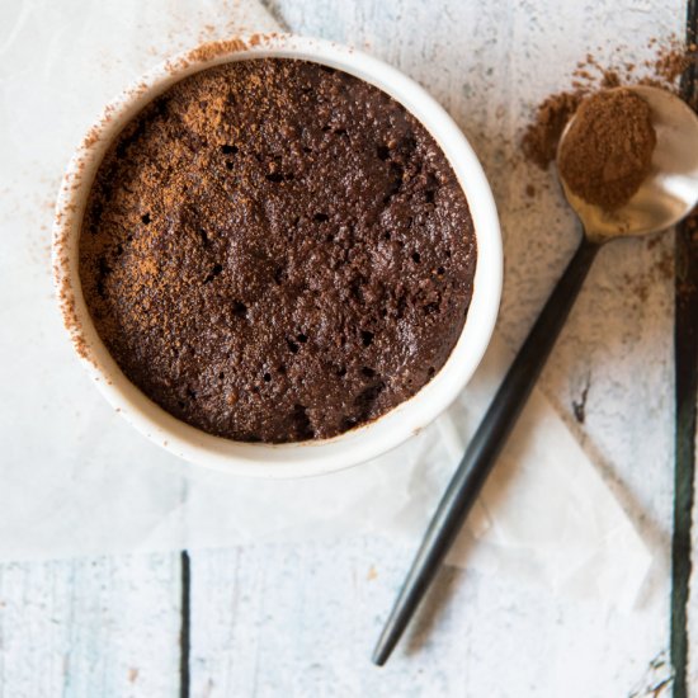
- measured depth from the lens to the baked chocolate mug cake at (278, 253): 9.8 inches
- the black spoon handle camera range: 11.0 inches
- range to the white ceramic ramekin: 10.0 inches
